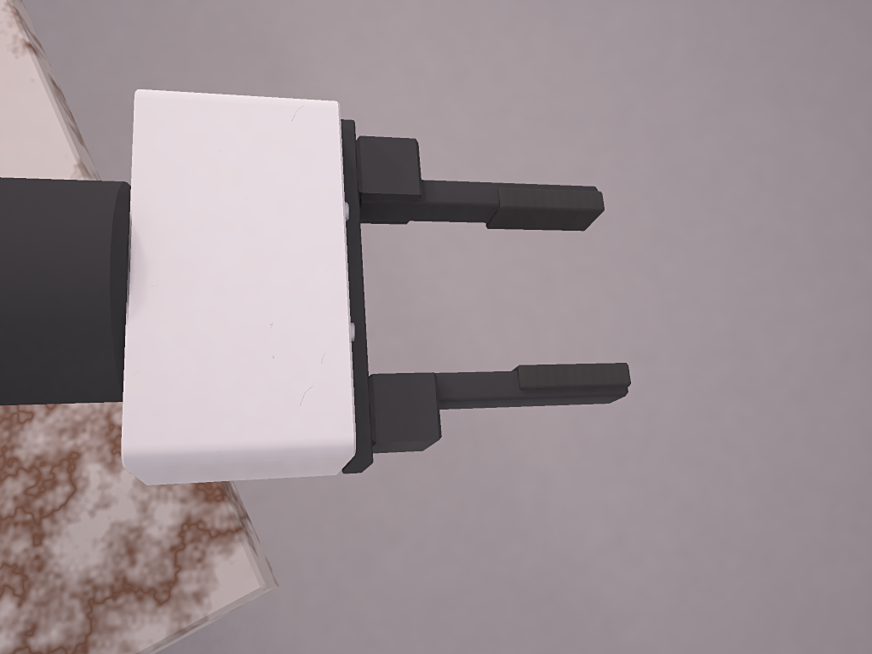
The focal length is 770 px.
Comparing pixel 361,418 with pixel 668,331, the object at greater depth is pixel 668,331.
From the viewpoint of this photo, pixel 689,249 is 120.9cm away.
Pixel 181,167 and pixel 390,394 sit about 7.9cm from each other.
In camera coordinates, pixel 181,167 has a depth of 19.5cm.
